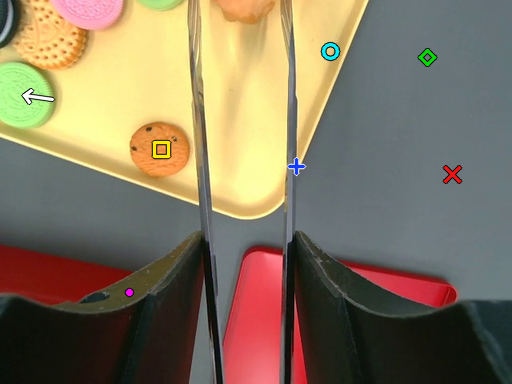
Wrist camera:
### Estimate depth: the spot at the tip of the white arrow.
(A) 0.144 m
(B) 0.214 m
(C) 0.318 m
B

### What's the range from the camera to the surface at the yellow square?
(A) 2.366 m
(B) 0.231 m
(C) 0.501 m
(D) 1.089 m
B

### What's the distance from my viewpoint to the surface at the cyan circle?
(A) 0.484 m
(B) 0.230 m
B

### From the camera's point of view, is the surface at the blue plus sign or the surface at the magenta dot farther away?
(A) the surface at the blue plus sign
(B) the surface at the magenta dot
A

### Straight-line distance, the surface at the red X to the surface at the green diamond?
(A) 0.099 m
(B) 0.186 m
A

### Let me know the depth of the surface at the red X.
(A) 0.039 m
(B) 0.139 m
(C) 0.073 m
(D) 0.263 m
D

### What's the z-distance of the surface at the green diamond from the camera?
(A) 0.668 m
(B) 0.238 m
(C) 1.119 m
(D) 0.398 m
B

